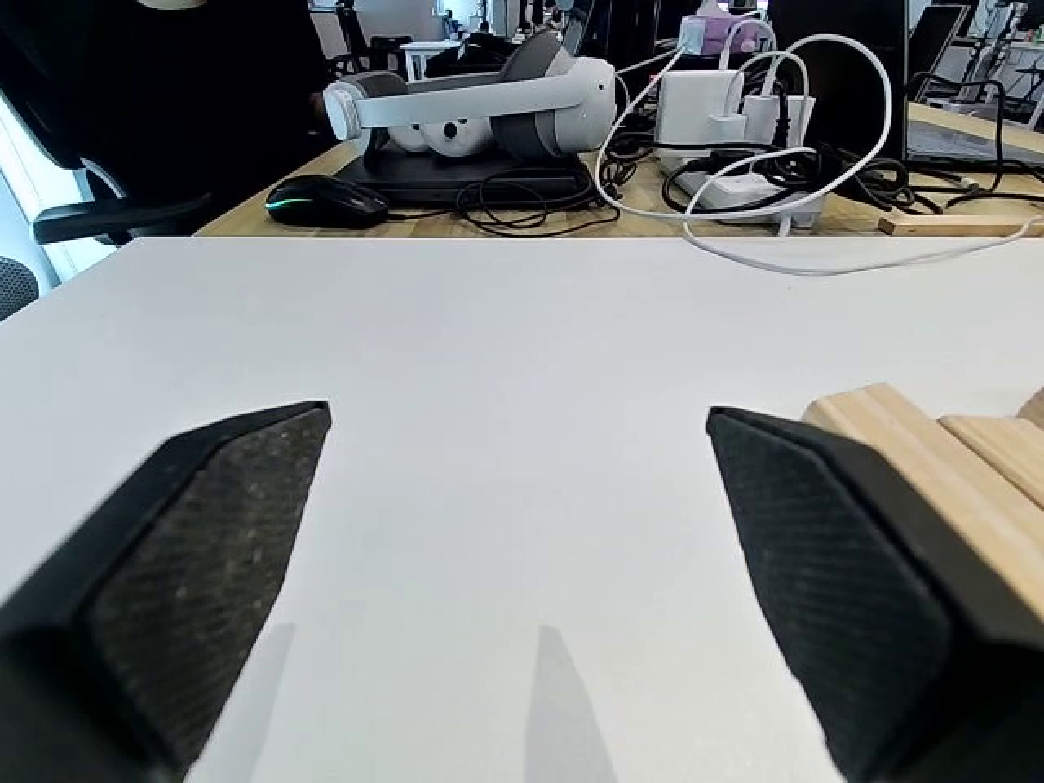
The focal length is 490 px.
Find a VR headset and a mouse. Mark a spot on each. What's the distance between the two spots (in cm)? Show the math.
VR headset: pixel (548, 105), depth ≈ 47.8 cm
Mouse: pixel (314, 199), depth ≈ 46.3 cm
Gap in the image plane ≈ 24.1 cm
Depth gap = 47.8 - 46.3 = 1.5 cm
Straight-line distance = √(gap in the image plane² + depth gap²) = √(24.1² + 1.5²) = 24.1 cm
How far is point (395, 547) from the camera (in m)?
0.17
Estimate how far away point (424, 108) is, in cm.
50.7
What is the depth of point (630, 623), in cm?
15.1
